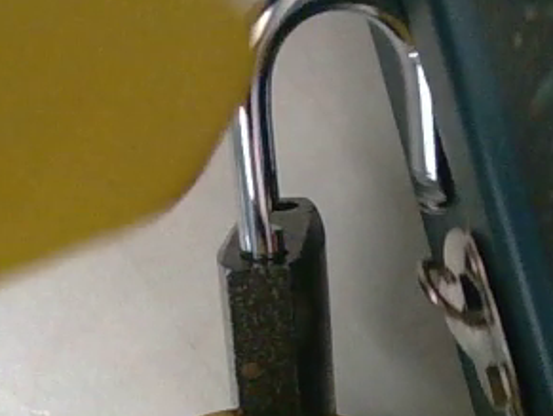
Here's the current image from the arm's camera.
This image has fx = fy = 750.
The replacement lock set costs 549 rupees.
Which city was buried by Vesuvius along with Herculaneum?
Pompeii was buried by the eruption of Vesuvius in AD 79.
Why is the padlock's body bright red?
It's black, not red.
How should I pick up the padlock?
Grip it firmly by its body, keeping clear of the shackle.
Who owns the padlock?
I can't tell from the photo who owns it.
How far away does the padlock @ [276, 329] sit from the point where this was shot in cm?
8.7 centimeters
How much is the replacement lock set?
549 rupees
